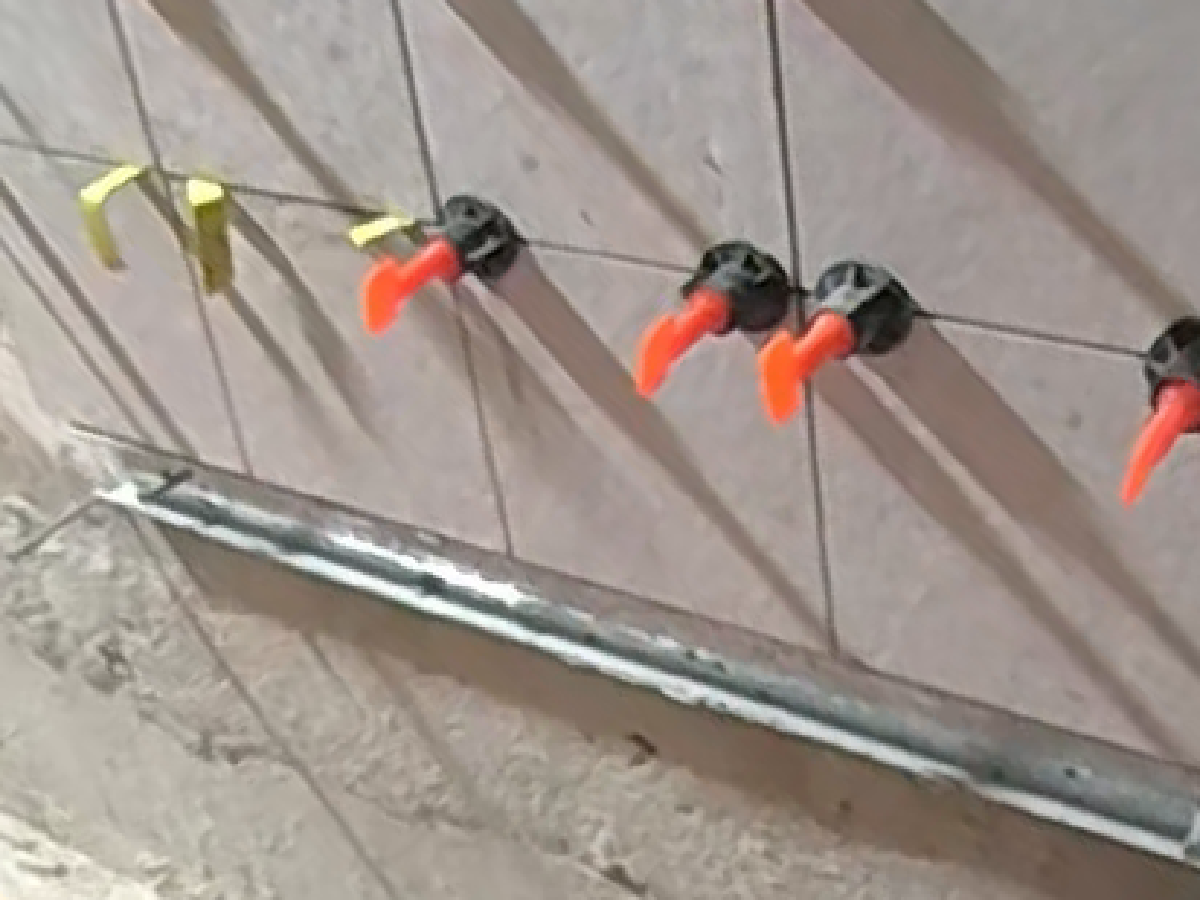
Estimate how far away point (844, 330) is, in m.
0.48
